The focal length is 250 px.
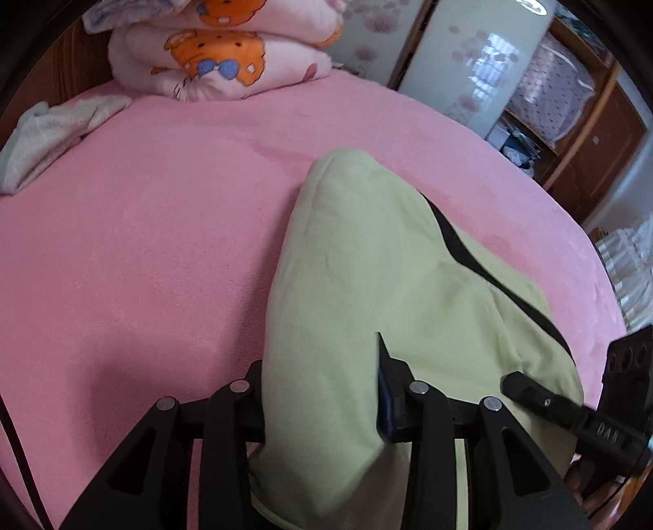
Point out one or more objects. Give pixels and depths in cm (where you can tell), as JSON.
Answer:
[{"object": "pink bed", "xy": [143, 245], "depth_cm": 15.7}, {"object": "green garment", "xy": [347, 306]}]

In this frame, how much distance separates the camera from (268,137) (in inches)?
11.59

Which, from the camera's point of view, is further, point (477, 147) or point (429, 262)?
point (477, 147)

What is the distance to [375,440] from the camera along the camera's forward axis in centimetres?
6.8

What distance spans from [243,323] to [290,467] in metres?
0.103

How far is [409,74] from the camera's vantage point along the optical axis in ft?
3.896

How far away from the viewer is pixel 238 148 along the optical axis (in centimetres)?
26.1

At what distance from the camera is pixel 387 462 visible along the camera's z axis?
0.220ft

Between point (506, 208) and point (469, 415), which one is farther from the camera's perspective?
point (506, 208)

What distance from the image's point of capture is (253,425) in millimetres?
64

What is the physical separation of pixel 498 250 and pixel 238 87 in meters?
0.511

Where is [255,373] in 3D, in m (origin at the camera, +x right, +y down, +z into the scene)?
(-0.025, 0.035, 0.084)

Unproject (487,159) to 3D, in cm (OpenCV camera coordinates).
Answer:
(51.5, -36.8, 61.6)

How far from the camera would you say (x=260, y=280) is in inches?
6.76

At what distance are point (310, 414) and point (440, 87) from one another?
1841 mm

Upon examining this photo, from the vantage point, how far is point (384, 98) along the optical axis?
66.5cm

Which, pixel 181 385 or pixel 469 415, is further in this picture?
pixel 181 385

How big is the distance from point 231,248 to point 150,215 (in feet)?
0.279
